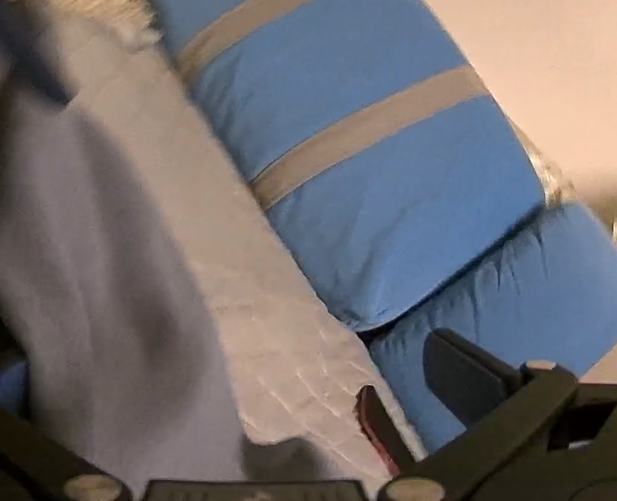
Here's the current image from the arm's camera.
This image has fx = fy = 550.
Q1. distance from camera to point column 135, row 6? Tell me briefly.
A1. Close to 0.618 metres.

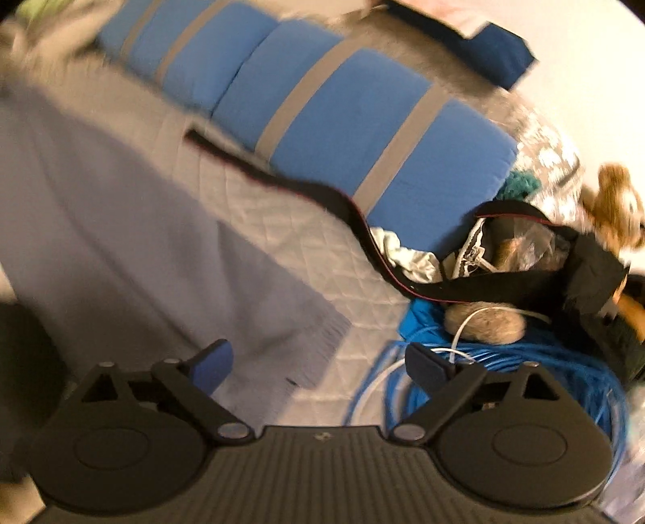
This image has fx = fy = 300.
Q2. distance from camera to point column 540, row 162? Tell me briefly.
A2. Close to 0.490 metres.

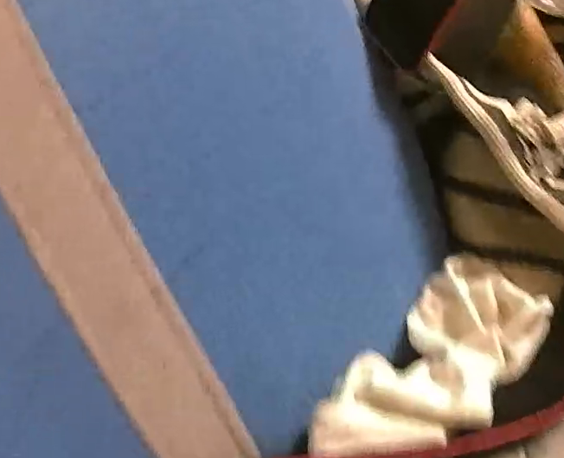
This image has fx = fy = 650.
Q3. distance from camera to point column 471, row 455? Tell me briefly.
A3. Close to 0.268 metres.

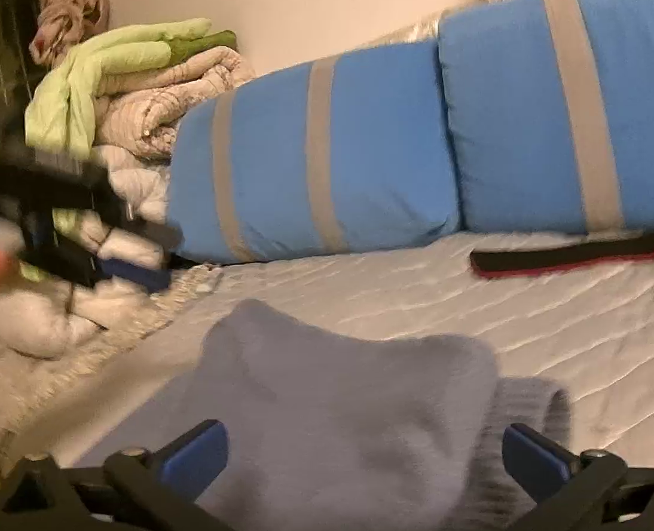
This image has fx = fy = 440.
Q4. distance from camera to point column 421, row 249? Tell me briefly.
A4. Close to 0.561 metres.

